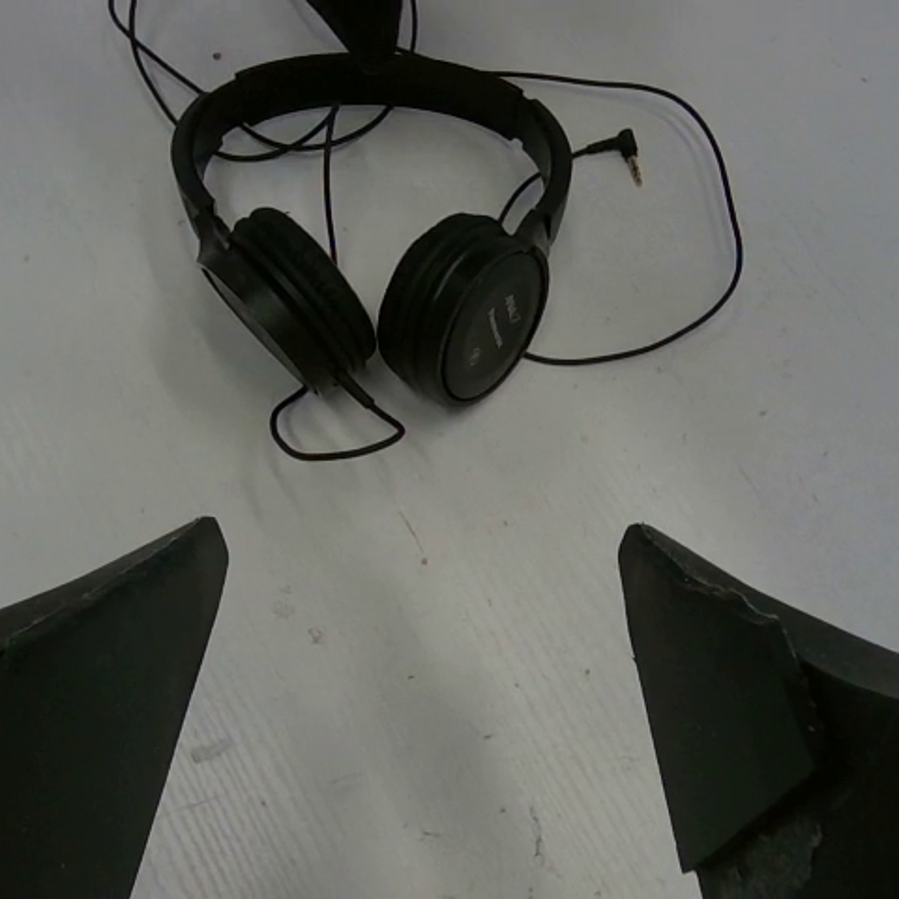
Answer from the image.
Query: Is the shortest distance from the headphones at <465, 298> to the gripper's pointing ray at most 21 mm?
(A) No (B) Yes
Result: A
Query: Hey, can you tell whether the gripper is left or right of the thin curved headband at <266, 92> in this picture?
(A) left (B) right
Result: B
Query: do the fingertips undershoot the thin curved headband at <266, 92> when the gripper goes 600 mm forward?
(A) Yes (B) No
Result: B
